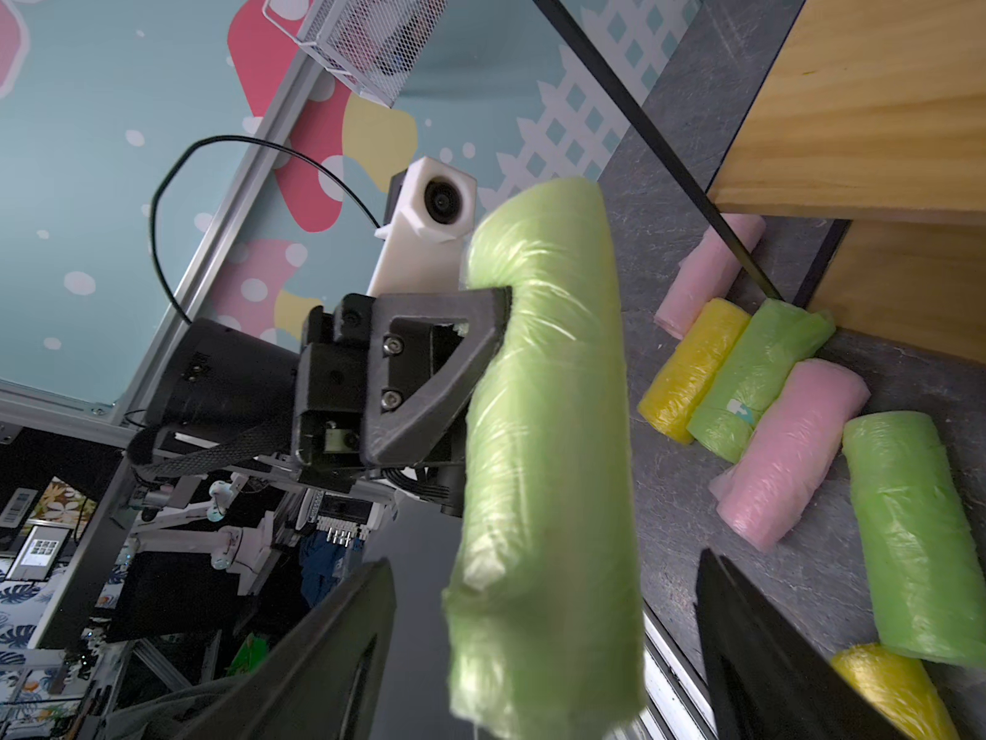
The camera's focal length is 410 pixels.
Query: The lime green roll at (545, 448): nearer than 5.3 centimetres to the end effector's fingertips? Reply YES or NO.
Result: YES
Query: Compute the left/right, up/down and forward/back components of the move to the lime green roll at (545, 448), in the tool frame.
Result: 0.1 centimetres right, 2.8 centimetres up, 1.5 centimetres forward
